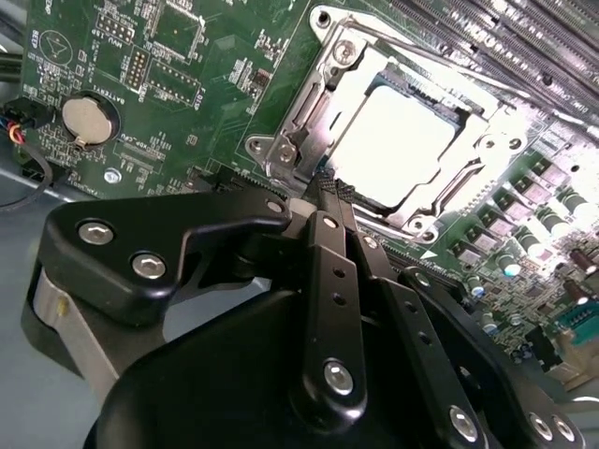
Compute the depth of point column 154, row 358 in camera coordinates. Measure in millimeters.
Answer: 60mm, roughly.
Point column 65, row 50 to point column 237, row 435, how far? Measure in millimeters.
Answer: I'd say 154mm.
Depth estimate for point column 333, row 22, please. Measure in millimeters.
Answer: Roughly 131mm from the viewpoint.
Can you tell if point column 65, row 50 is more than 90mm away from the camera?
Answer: Yes.
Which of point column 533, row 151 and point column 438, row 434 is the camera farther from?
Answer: Point column 533, row 151 lies farther out.
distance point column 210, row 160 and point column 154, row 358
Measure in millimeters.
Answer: roughly 118mm
